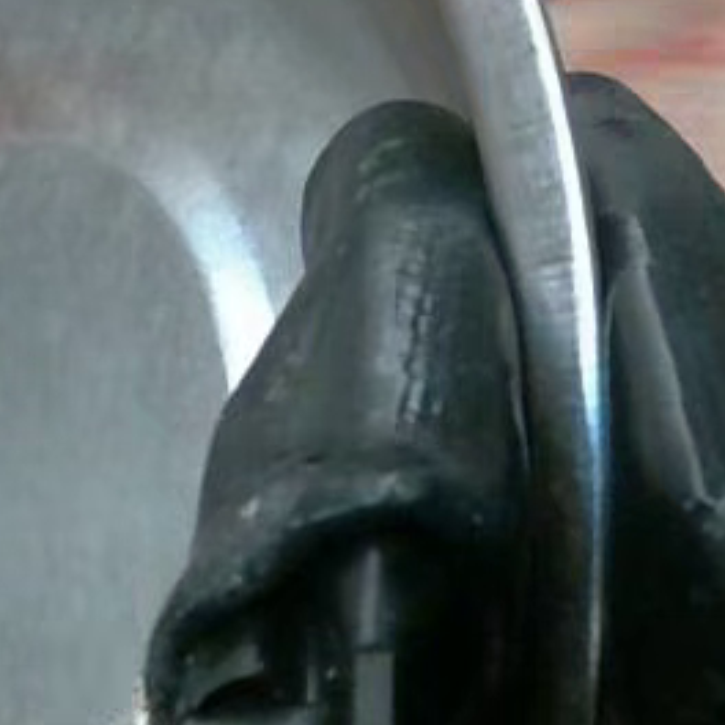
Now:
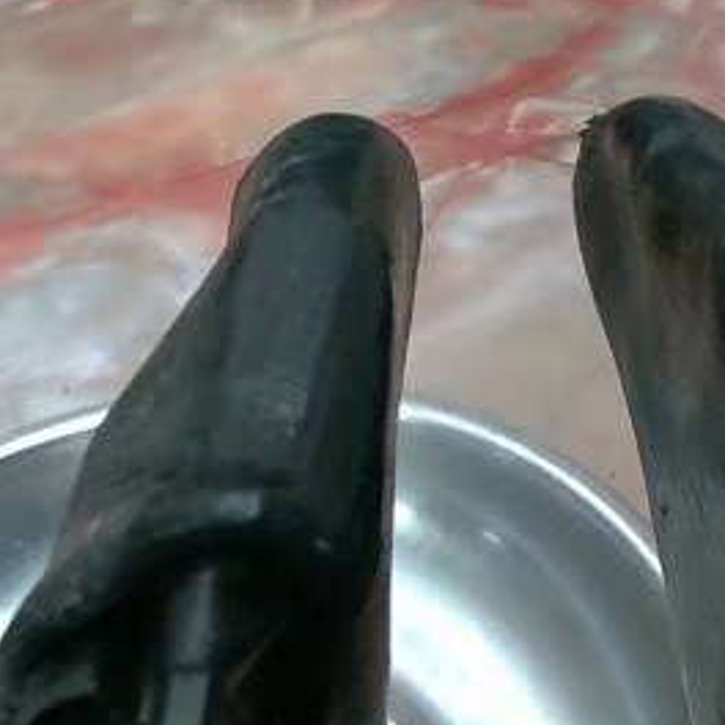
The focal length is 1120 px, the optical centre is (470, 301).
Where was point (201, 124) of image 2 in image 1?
hidden
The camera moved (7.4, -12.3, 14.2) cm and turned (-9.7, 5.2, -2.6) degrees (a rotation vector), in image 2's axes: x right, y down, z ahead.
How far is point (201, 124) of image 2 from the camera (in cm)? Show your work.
Same point in image 1: hidden, so can't triangulate
Estimated depth ≈ 43.2 cm
